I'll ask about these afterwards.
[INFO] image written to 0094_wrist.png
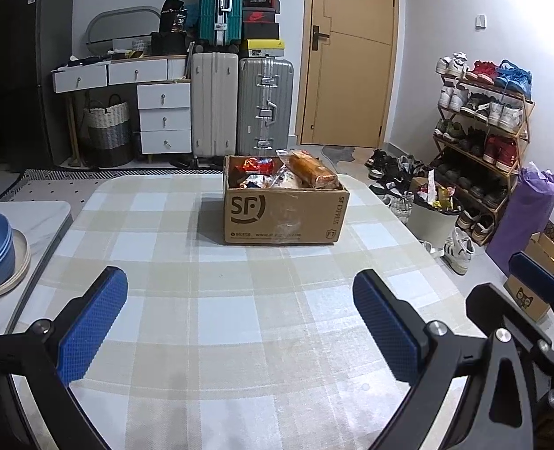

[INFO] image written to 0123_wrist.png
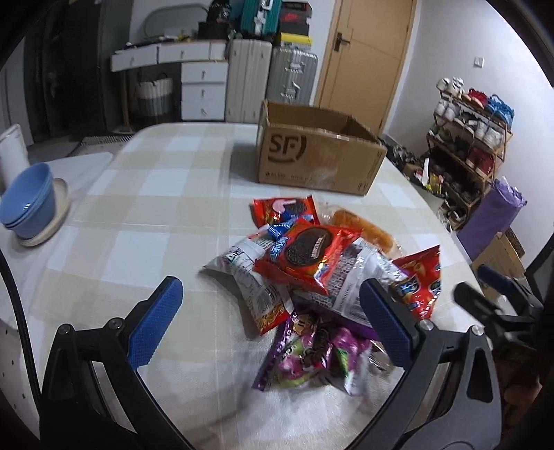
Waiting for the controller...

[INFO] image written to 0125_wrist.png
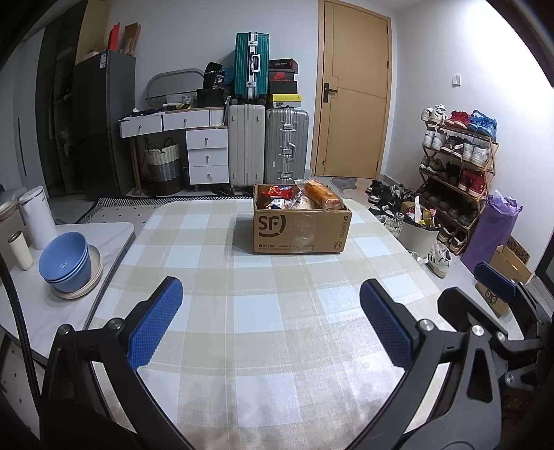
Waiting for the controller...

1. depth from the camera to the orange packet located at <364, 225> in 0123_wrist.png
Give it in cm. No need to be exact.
27 cm.
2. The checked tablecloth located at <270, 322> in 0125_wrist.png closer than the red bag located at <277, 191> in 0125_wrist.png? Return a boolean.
True
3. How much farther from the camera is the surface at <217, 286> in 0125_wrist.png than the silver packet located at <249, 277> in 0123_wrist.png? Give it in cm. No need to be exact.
25 cm.
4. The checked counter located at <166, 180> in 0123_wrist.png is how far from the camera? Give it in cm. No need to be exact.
35 cm.
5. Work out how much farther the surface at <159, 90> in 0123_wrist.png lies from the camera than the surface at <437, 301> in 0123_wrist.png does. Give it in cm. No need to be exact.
127 cm.
